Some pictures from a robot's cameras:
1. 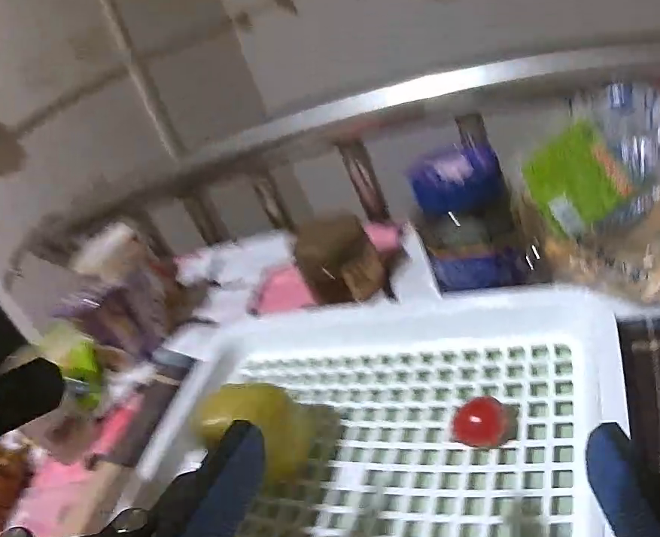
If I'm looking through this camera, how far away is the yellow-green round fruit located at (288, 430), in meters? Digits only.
0.260
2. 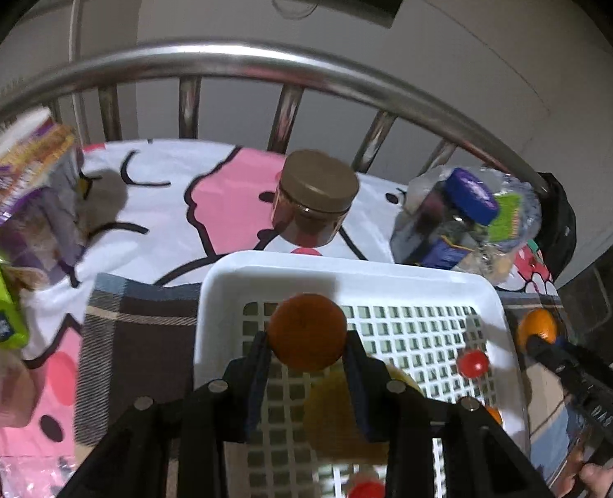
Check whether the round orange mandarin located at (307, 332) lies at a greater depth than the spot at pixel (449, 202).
no
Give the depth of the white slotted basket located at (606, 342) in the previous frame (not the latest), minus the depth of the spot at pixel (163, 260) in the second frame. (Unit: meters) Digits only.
0.034
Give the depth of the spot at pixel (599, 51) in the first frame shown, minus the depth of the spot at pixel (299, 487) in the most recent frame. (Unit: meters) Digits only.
0.252
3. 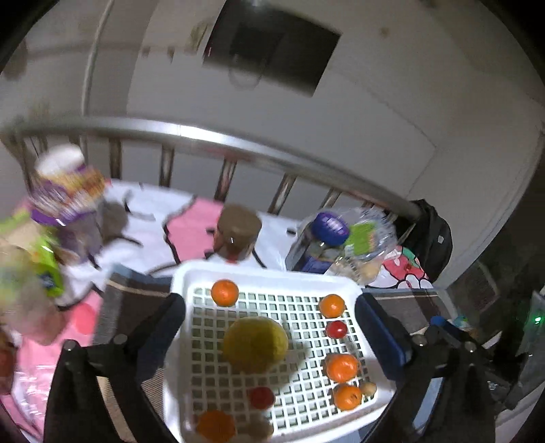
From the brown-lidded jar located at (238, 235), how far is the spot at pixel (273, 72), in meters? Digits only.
1.218
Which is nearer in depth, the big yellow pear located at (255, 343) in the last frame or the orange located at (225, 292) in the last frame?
big yellow pear
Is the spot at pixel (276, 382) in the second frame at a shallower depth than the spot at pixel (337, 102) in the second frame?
yes
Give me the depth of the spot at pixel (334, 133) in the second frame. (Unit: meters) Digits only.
0.360
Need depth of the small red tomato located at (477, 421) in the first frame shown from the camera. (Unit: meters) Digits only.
0.226
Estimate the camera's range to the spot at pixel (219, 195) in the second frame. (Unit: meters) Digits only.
0.260
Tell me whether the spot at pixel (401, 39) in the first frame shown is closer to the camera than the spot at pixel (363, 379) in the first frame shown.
no
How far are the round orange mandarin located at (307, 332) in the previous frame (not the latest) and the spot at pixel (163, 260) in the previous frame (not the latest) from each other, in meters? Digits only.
0.156
